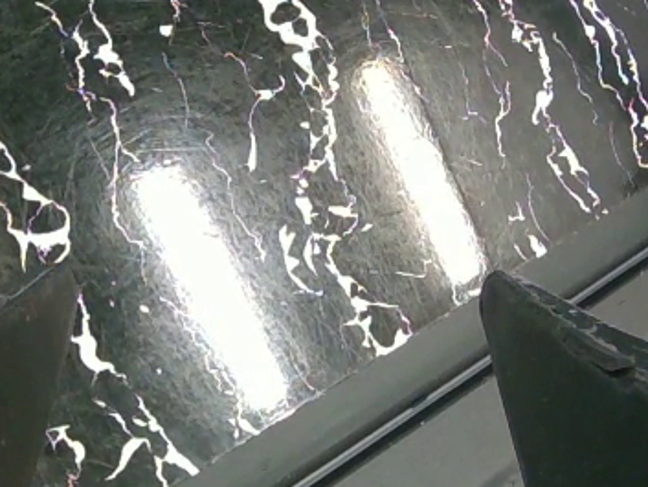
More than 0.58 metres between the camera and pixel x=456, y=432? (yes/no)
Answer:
no
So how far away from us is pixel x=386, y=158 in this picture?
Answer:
approx. 0.38 metres
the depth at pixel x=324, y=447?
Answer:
approx. 0.37 metres
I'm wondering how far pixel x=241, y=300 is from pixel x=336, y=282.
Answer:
approx. 0.05 metres
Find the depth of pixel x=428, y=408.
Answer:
approx. 0.40 metres
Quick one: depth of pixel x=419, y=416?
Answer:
approx. 0.39 metres
